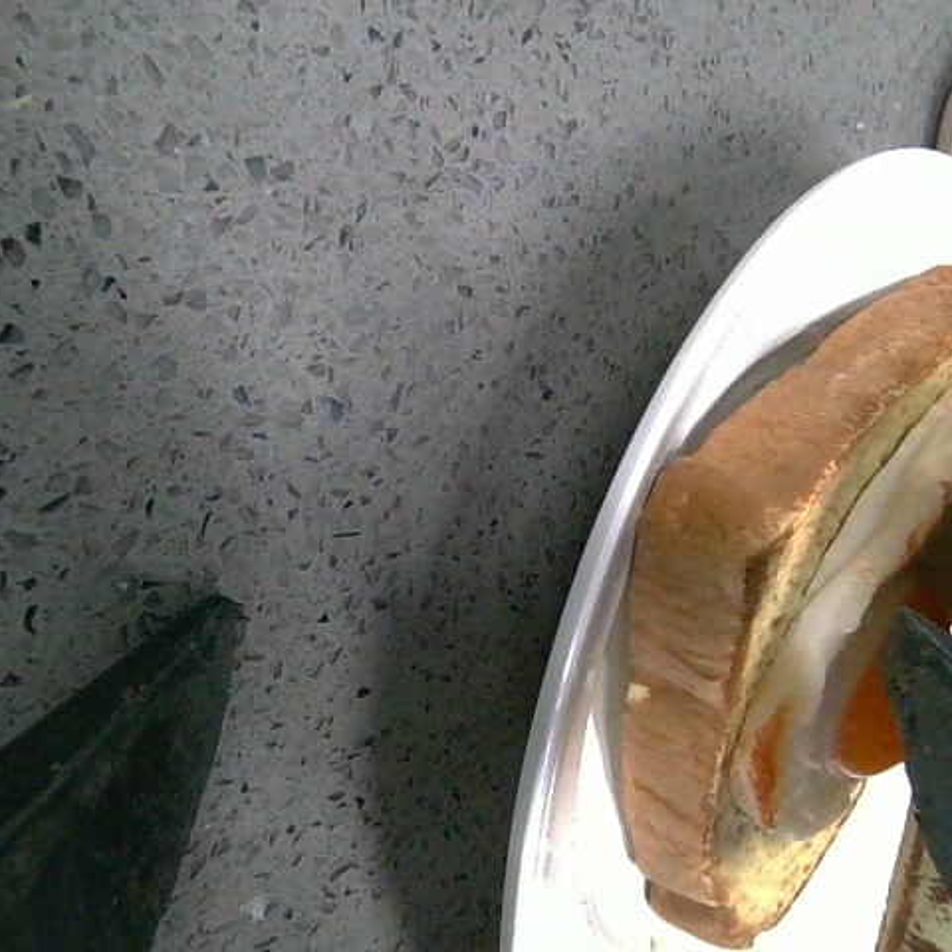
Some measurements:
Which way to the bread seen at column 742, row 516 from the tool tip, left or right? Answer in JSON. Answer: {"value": "right"}
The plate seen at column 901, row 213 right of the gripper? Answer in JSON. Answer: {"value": true}
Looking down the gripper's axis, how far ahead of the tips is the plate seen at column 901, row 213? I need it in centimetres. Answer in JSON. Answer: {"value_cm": 7.3}
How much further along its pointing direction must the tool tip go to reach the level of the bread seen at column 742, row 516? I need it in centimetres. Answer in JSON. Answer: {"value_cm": 1.2}
